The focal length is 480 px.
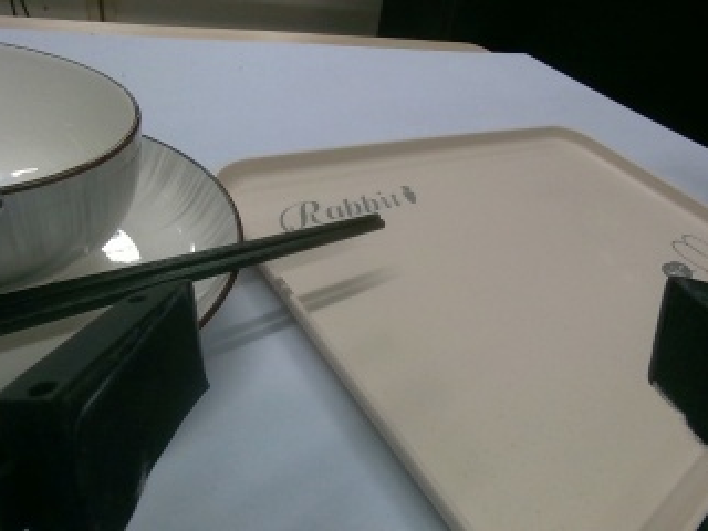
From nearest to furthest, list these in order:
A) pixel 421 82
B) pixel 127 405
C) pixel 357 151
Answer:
pixel 127 405 → pixel 357 151 → pixel 421 82

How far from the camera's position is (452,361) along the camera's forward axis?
0.21 m

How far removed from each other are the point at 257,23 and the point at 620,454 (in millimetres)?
1707

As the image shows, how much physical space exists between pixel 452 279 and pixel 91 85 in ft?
0.61

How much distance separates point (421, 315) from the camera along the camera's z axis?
0.23 metres

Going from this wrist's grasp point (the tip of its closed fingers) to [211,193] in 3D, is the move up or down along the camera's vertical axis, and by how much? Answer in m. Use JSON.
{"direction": "up", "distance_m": 0.040}

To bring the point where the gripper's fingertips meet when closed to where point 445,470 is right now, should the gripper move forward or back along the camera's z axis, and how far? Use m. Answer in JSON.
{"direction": "forward", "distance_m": 0.059}

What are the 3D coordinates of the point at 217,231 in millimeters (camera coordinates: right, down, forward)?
(-58, -15, 211)

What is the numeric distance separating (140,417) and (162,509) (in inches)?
3.70

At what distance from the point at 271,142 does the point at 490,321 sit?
0.19 metres

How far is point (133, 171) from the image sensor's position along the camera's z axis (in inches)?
6.75

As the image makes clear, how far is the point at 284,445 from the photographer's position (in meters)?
0.17

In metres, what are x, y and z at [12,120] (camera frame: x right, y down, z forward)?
(-0.135, -0.057, 0.196)

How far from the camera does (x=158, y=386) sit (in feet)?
0.25

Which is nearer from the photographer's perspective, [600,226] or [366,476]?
[366,476]

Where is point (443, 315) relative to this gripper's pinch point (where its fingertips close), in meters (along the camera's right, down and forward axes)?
(0.029, 0.017, 0.121)

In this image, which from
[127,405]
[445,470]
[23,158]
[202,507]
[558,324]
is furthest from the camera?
[558,324]

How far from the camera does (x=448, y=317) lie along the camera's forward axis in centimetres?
23.4

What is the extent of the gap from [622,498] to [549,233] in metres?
0.18

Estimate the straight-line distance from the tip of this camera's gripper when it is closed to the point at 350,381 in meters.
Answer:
0.08

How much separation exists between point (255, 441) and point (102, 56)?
1.118 ft

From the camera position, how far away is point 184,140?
30.8 centimetres

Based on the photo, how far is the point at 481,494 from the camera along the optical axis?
0.551 feet

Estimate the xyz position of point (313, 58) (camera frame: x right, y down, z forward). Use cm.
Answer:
(-4.0, -20.5, 47.8)

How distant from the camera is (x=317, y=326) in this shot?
7.94 inches

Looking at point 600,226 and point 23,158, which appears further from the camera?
point 600,226

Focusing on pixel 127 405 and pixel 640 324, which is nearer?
pixel 127 405
